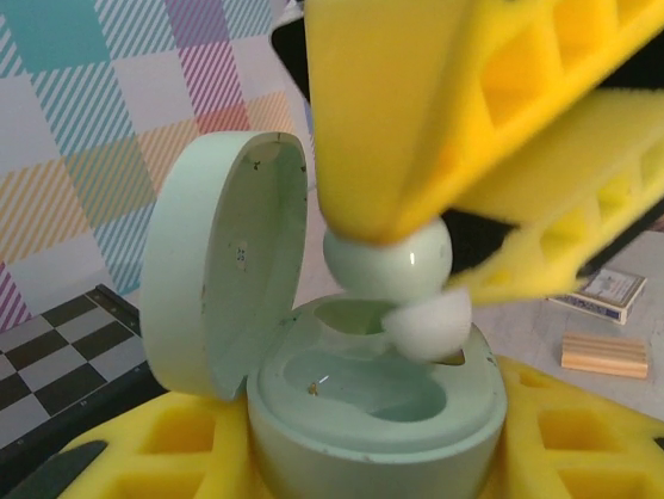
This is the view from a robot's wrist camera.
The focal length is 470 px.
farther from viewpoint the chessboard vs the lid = the chessboard
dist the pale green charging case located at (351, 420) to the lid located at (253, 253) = 36 mm
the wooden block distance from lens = 355 mm
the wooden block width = 30 mm
